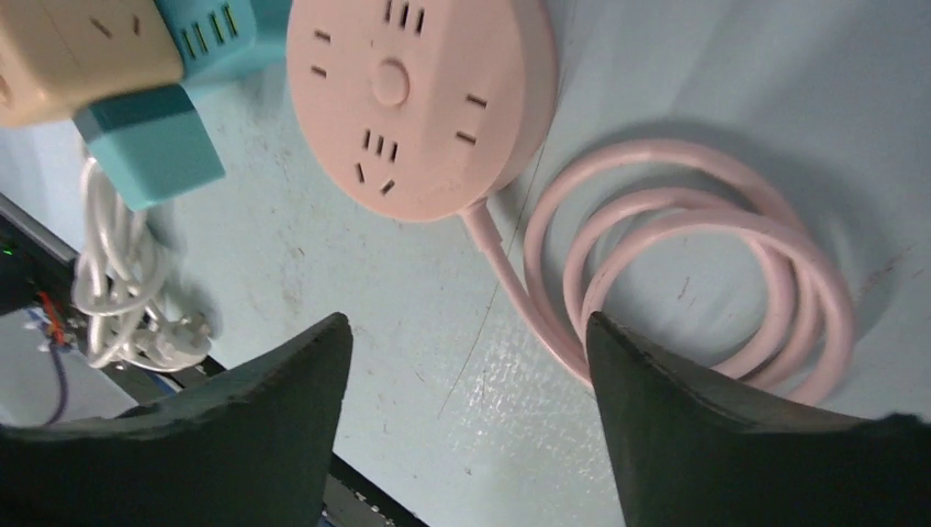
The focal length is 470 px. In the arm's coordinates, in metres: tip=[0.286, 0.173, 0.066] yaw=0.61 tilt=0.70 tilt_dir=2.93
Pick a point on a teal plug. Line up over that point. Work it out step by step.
Teal plug: pixel (144, 132)
Where the gripper would land: (535, 262)
Error right in the picture: about -0.151 m
Error up in the picture: about 0.052 m
Picture right, in the arm's axes = (cos(yaw), sin(yaw)) = (cos(0.61), sin(0.61)) = (0.820, 0.573)
Picture up, in the arm's axes = (-sin(yaw), cos(yaw)) = (-0.573, 0.820)
Move = error right * picture right + error up * picture up = -0.151 * (0.820, 0.573) + 0.052 * (-0.573, 0.820) = (-0.154, -0.044) m
Target = tip + move = (0.286, 0.173) + (-0.154, -0.044) = (0.132, 0.129) m
Length of the move = sqrt((-0.154)^2 + (-0.044)^2) = 0.160 m
Lined up before moving (within 0.02 m)? 0.160 >= 0.02, so no
